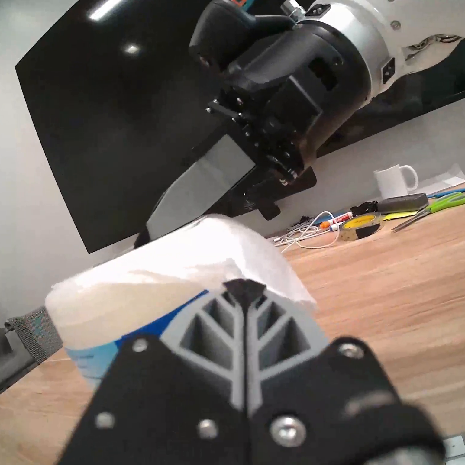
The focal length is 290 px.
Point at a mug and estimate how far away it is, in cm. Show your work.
Location: (391, 182)
Opposite edges: (379, 186), (417, 175)
Span in pixels = sqrt((417 - 379)**2 + (186 - 175)**2) = 40 px
True span ~ 12.0 cm
Depth = focal length * true span / span in pixels = 290 * 12.0 / 40 = 87.0 cm
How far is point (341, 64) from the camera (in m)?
0.168
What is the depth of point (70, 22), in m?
1.033
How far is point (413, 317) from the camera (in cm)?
33.1
